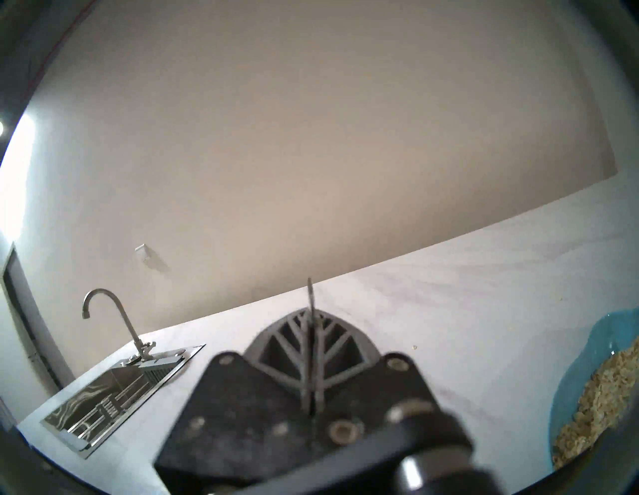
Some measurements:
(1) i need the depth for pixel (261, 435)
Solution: 4.8 centimeters
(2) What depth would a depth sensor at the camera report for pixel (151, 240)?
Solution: 113.2 centimeters
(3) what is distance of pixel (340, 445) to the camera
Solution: 4.7 centimeters
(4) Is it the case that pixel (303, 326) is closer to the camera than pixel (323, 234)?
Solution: yes
